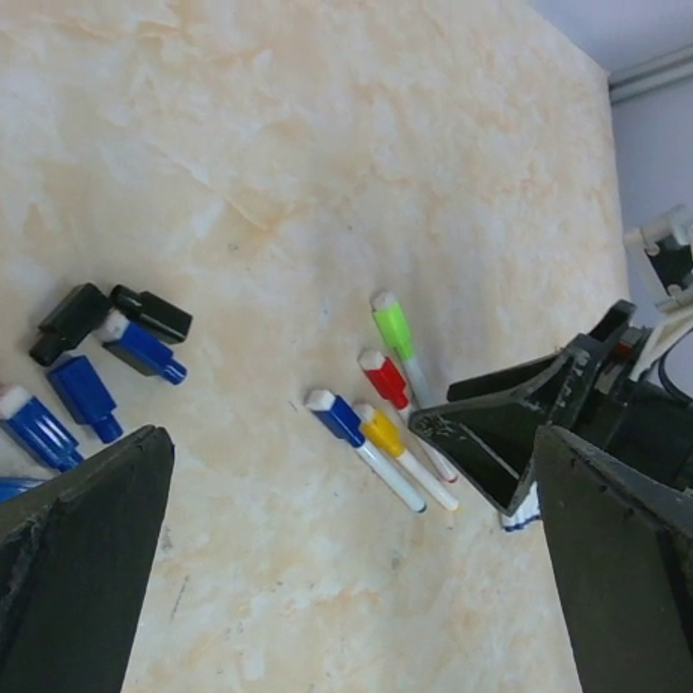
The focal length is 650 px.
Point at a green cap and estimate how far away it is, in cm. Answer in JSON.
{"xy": [385, 308], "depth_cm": 37.7}
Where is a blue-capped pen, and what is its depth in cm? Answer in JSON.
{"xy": [328, 406], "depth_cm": 32.7}
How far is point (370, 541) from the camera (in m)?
0.360
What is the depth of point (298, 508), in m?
0.322
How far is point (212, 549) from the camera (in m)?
0.282
